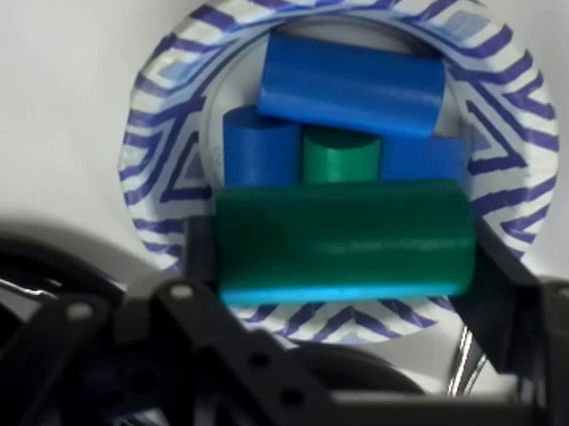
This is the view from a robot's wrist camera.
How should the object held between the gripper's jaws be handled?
Keep a firm, even grip on both ends so that it does not slip or roll away.
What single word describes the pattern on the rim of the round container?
Striped
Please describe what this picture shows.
A black gripper holds a green cylindrical block above a patterned paper bowl or plate containing blue and green blocks, on a pale surface.
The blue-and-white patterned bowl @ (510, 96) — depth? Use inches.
I'd say 8.4 inches.
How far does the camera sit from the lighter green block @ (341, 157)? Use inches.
The lighter green block @ (341, 157) sits about 8.9 inches away.
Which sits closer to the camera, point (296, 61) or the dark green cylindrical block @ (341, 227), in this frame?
The dark green cylindrical block @ (341, 227) is closest.
